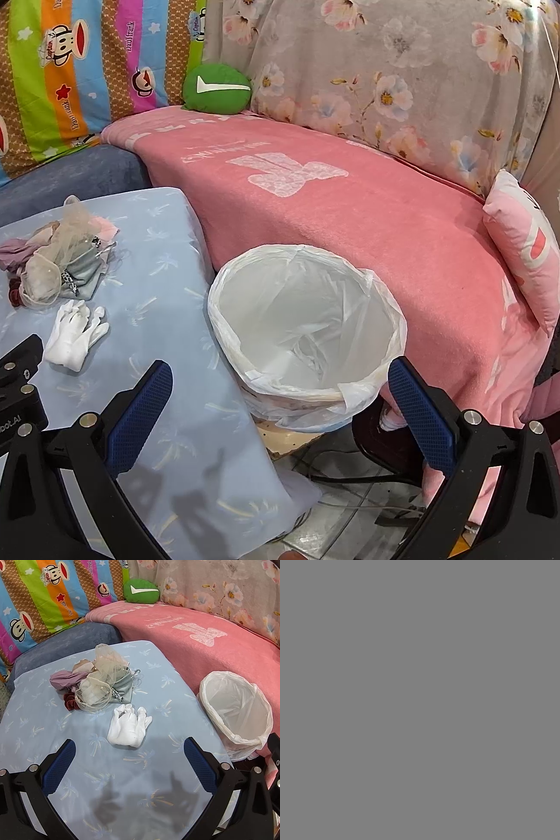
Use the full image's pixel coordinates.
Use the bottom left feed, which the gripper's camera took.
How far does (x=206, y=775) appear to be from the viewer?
6.8 centimetres

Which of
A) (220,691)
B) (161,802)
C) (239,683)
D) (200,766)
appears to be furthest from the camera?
(220,691)

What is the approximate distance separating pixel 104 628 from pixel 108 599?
49.5 cm

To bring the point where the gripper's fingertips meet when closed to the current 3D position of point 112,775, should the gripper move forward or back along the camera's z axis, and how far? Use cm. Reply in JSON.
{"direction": "forward", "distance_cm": 7.7}

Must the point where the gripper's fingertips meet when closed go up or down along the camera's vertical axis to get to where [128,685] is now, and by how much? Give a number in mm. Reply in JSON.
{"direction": "up", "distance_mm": 70}

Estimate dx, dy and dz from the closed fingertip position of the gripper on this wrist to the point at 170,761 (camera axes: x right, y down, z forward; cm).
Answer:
(6.8, 7.9, 9.4)

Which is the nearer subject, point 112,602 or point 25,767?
point 25,767

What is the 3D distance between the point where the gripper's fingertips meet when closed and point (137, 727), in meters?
0.123

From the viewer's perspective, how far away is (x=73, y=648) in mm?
641

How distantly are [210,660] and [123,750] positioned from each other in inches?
16.05

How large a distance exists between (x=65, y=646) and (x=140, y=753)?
27.71 inches

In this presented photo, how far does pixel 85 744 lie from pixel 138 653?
0.366 meters

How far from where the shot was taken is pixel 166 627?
534 mm

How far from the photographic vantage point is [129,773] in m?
0.211

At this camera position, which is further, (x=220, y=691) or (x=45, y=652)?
(x=45, y=652)

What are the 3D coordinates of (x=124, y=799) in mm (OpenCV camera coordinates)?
(-23, 170, 178)

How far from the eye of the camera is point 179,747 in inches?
9.51

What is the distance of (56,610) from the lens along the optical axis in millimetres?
665

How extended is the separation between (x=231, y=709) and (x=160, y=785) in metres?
0.409

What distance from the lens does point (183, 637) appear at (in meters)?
0.466

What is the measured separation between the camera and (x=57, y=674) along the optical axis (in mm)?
296

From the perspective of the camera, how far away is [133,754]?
9.29 inches

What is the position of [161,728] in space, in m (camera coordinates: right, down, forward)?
(0.045, 0.059, 0.271)

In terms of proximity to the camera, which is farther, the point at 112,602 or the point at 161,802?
the point at 112,602

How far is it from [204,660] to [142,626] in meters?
0.344

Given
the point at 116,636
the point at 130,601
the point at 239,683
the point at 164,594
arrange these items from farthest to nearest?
the point at 130,601 > the point at 164,594 > the point at 116,636 > the point at 239,683

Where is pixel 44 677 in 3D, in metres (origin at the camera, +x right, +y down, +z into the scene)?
(-0.380, -0.094, 0.426)
